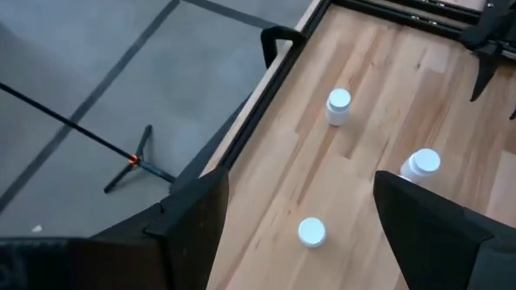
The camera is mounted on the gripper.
To get the white bottle at (x=339, y=99) out of the picture by the shortest sideways route, do I slide it left or right?
Answer: right
To move the white bottle at (x=339, y=99) off the picture by the shortest route, should it be slid right or left?
Answer: right
